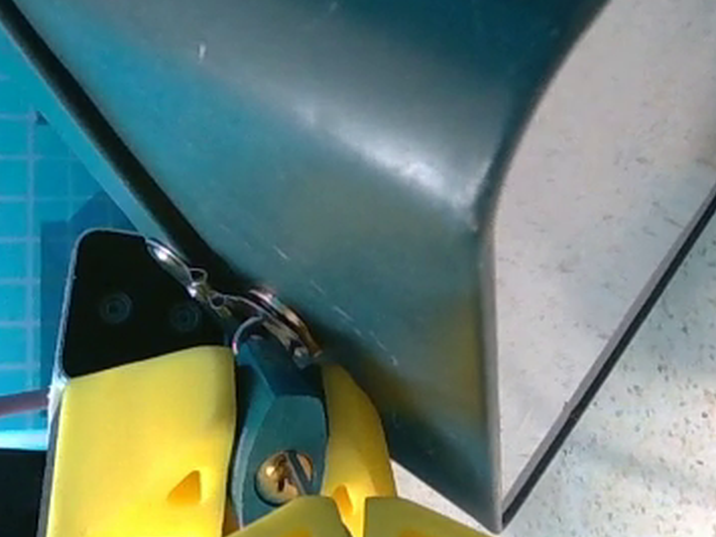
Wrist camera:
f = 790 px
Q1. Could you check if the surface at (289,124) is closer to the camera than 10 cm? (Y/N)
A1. Y

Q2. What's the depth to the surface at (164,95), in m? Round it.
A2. 0.07 m

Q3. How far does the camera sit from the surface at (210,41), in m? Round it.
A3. 0.06 m

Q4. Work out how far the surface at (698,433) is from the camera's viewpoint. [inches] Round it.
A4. 10 in

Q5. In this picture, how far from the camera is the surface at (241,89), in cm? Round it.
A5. 6 cm

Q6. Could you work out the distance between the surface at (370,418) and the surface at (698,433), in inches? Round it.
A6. 6 in

